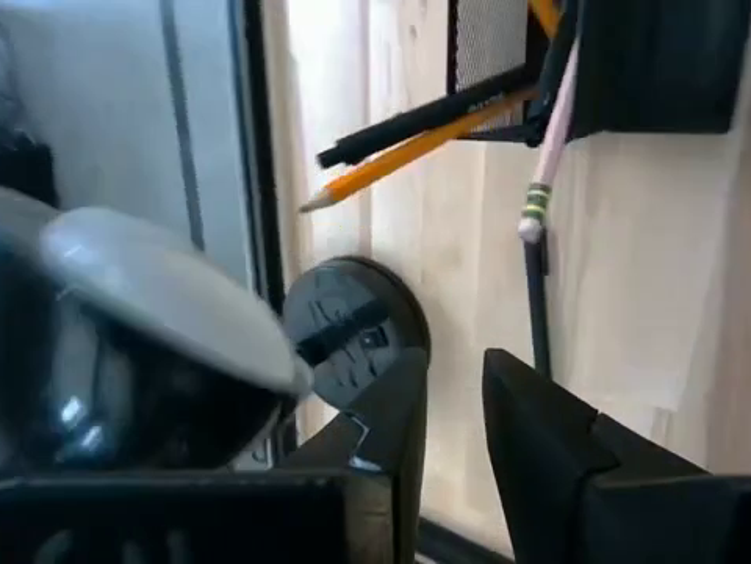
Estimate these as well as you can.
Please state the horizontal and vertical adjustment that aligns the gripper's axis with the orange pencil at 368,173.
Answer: 2.9 cm left / 3.1 cm up
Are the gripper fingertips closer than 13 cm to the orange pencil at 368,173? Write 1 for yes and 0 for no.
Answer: 1
